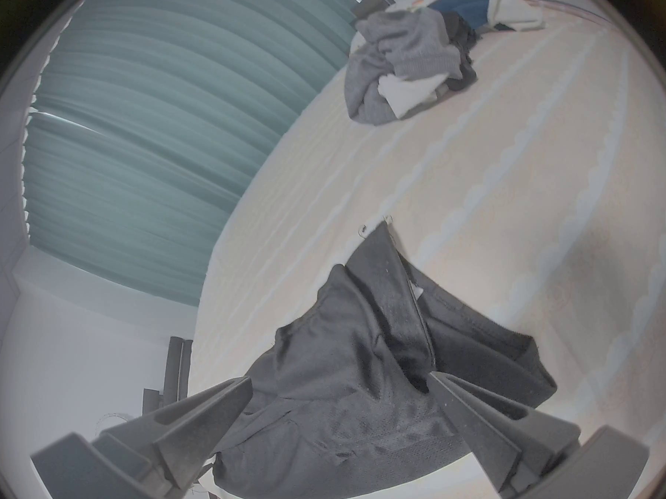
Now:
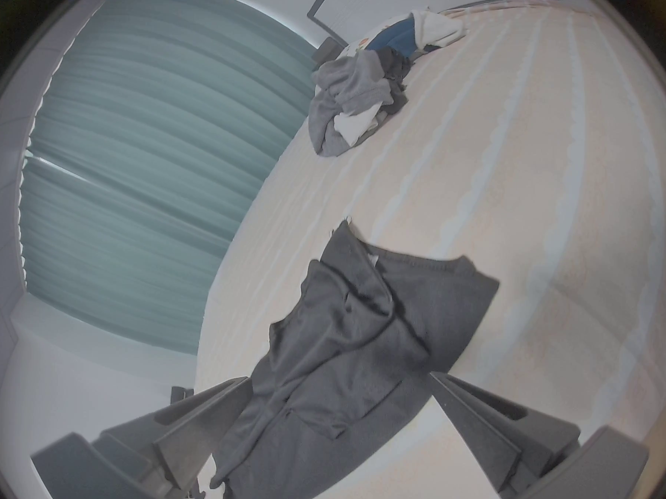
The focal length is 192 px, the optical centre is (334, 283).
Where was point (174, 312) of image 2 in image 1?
[178, 264]
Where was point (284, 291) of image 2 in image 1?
[296, 282]
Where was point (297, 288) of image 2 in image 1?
[312, 287]
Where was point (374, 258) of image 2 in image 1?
[417, 290]
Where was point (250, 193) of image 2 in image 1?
[265, 146]
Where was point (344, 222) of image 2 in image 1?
[382, 224]
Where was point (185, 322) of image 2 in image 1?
[188, 274]
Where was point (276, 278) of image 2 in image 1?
[287, 263]
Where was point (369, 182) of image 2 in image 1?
[420, 175]
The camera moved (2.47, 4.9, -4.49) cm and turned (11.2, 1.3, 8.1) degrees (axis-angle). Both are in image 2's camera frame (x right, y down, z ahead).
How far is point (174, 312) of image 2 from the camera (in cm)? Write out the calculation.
Same point in image 1: (178, 264)
Lens distortion: too large to triangulate
Depth ≈ 163.9 cm
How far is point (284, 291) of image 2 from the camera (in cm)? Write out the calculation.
Same point in image 1: (296, 282)
Lens distortion: small
With the camera's turn undone = (296, 282) rotated by (-11.2, -1.3, -8.1) degrees = (294, 326)
Parallax in y = 326 − 291 = 35 px
Pixels from centre = 326 − 283 = 43 px
Depth = (focal length × move down − pixels from centre × move ahead) ÷ parallax = (192 × 4.9 − 43 × (-4.49)) ÷ 35 = (940.8 − (-193.07)) ÷ 35 = 1133.87 ÷ 35 = 32.4 cm
